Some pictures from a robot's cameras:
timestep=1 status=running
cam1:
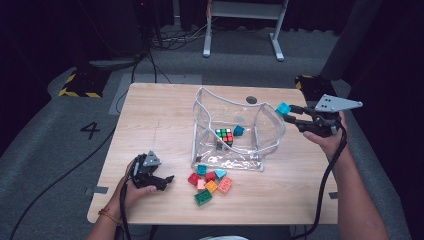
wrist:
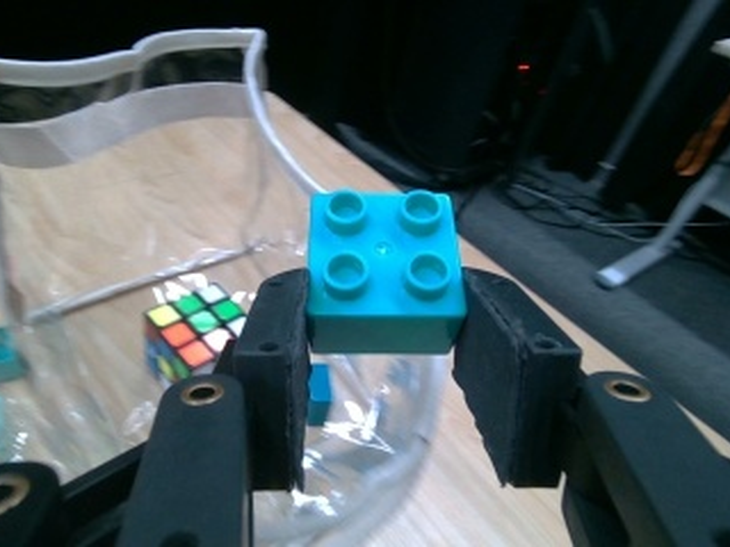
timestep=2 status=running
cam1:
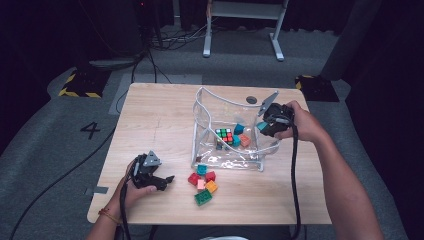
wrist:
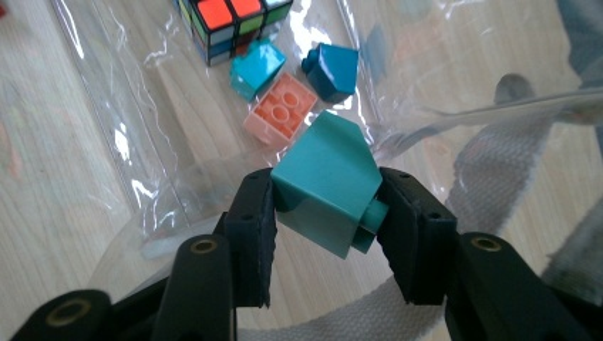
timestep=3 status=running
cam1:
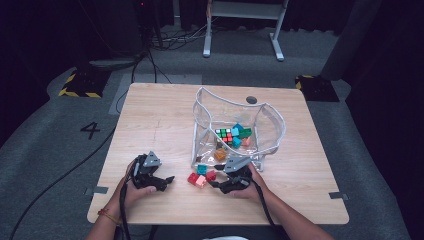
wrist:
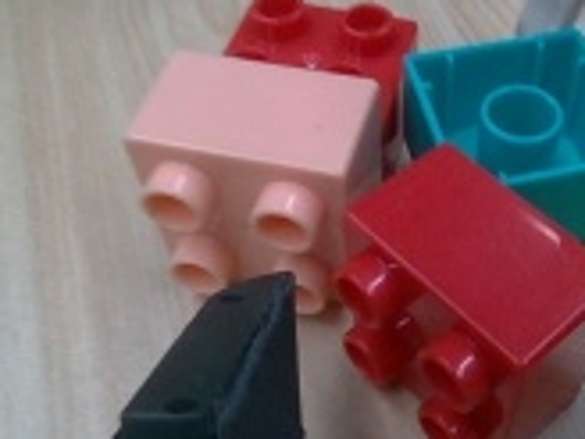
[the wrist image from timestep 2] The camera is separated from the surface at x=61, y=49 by 19.5 centimeters.
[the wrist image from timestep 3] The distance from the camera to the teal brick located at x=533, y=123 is 12.4 centimeters.
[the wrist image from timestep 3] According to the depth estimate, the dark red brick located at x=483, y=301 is 8.8 centimeters from the camera.
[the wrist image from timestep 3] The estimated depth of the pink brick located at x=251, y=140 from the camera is 10.7 centimeters.
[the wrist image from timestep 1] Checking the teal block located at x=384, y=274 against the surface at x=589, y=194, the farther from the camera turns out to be the surface at x=589, y=194.
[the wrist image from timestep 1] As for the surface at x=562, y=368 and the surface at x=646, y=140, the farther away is the surface at x=646, y=140.
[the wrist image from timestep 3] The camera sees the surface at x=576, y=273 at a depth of 8.9 centimeters.
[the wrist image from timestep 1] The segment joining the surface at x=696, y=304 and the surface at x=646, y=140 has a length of 61.7 centimeters.
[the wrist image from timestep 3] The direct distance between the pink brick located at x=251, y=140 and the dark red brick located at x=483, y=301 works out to 3.9 centimeters.
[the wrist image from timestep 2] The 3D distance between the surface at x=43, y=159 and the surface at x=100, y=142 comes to 3.4 centimeters.
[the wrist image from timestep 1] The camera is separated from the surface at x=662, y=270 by 181.5 centimeters.
